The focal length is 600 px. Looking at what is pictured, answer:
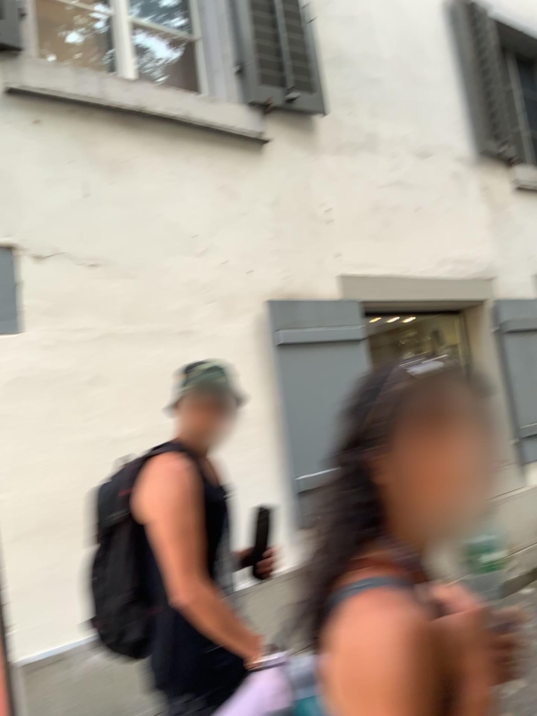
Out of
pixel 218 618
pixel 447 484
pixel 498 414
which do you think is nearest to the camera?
pixel 447 484

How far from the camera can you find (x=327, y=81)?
150 inches

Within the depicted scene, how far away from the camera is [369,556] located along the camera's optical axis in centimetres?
79

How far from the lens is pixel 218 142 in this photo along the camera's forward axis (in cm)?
322

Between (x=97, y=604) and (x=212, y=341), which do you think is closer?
(x=97, y=604)

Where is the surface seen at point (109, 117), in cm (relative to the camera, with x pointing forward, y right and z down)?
(287, -77, -114)

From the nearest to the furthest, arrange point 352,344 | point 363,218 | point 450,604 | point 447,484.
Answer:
point 450,604, point 447,484, point 352,344, point 363,218

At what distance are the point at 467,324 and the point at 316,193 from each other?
175 cm

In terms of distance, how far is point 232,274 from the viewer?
3.15m

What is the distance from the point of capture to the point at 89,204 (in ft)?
9.04

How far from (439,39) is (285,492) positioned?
3734 mm

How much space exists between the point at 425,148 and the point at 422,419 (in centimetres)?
394

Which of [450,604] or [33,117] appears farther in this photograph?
[33,117]

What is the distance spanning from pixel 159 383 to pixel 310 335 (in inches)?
35.4

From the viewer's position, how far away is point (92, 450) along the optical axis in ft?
8.50

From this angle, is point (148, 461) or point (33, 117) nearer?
point (148, 461)

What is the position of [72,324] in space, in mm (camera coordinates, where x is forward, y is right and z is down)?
(2629, -865, -138)

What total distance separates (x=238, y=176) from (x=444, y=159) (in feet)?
6.29

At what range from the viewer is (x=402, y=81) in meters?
4.27

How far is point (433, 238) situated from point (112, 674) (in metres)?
3.27

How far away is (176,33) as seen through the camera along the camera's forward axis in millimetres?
3430

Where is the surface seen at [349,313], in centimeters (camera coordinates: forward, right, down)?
(349, 47, -25)

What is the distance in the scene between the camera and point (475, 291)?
4.34 m
